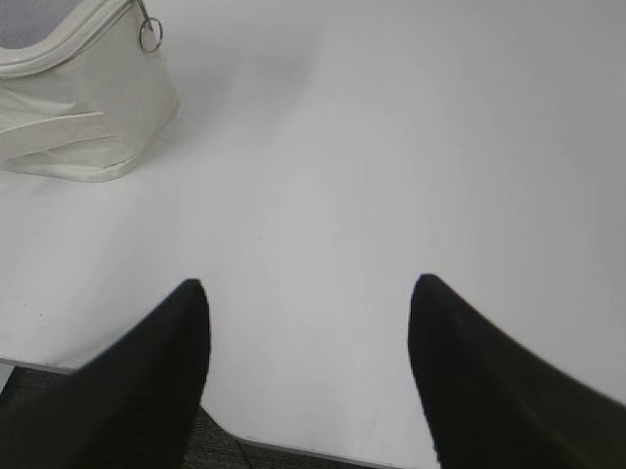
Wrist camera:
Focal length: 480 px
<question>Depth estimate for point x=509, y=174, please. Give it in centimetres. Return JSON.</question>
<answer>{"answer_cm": 39.3}</answer>
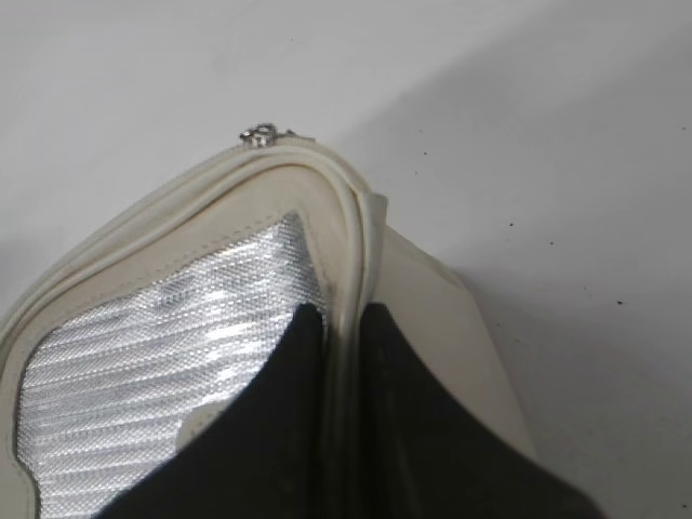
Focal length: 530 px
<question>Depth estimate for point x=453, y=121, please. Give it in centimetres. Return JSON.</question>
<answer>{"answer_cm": 25.6}</answer>
